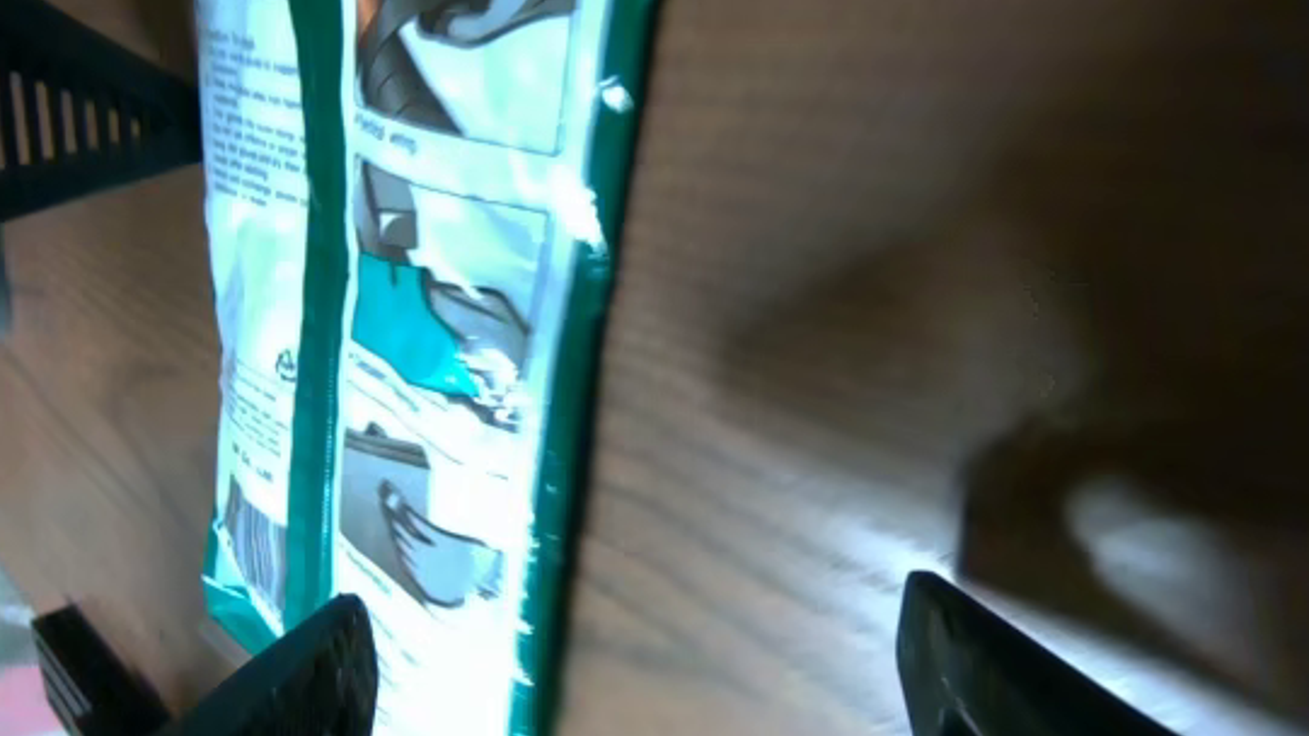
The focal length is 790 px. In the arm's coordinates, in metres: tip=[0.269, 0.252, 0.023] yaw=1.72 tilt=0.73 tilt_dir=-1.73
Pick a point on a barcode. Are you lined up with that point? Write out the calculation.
Barcode: at (255, 533)
Where the gripper would land if lowered vertically: (768, 551)
Gap right in the picture ≈ -0.152 m
Gap up in the picture ≈ -0.040 m, ignoring height (the point only appears above the landing spot because of the viewpoint)
Picture right, in the arm's axes = (cos(yaw), sin(yaw)) = (cos(1.72), sin(1.72)) = (-0.149, 0.989)
Picture up, in the arm's axes = (-sin(yaw), cos(yaw)) = (-0.989, -0.149)
Move = gap right × picture right + gap up × picture up = -0.152 × (-0.149, 0.989) + (-0.040) × (-0.989, -0.149) = (0.062, -0.144) m
Goal = tip + move = (0.269, 0.252) + (0.062, -0.144) = (0.331, 0.108) m
Distance to move = √(0.062² + (-0.144)²) = 0.157 m
Lined up (within 0.02 m)? 0.157 ≥ 0.02, so no
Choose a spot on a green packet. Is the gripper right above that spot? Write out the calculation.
Green packet: at (422, 56)
Where the gripper would land if lowered vertically: (768, 551)
Gap right in the picture ≈ -0.069 m
Gap up in the picture ≈ 0.078 m
Picture right, in the arm's axes = (cos(yaw), sin(yaw)) = (cos(1.72), sin(1.72)) = (-0.149, 0.989)
Picture up, in the arm's axes = (-sin(yaw), cos(yaw)) = (-0.989, -0.149)
Move = gap right × picture right + gap up × picture up = -0.069 × (-0.149, 0.989) + 0.078 × (-0.989, -0.149) = (-0.067, -0.080) m
Goal = tip + move = (0.269, 0.252) + (-0.067, -0.080) = (0.202, 0.172) m
Distance to move = √((-0.067)² + (-0.080)²) = 0.104 m
Lined up (within 0.02 m)? 0.104 ≥ 0.02, so no
